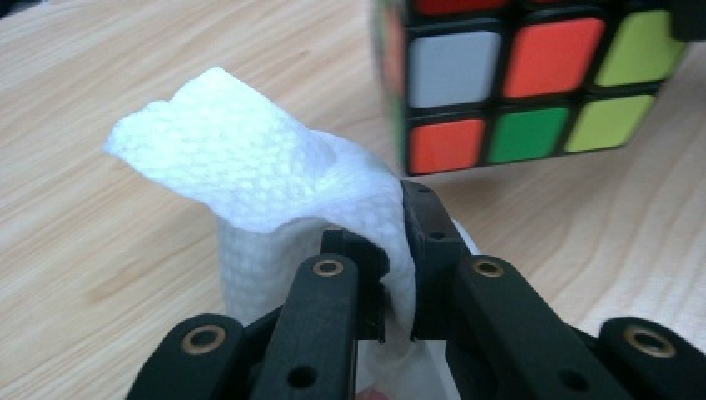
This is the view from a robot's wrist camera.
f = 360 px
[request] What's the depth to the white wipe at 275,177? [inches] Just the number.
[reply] 3.6
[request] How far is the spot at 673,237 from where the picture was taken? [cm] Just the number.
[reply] 12.4
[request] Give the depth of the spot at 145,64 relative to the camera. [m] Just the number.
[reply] 0.207
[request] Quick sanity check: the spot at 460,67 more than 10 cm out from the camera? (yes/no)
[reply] no
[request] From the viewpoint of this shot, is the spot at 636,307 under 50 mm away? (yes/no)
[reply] no
